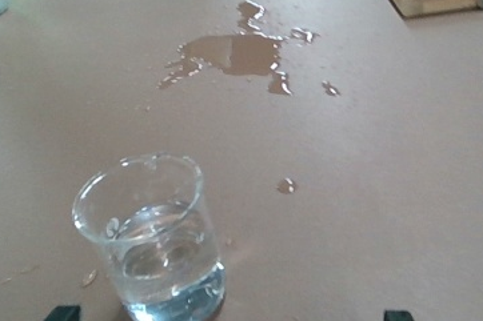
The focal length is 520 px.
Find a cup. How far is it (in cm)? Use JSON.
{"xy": [142, 211], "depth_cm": 24.6}
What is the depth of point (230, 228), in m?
0.25
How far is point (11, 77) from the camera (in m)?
0.44
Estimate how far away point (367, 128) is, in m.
0.31
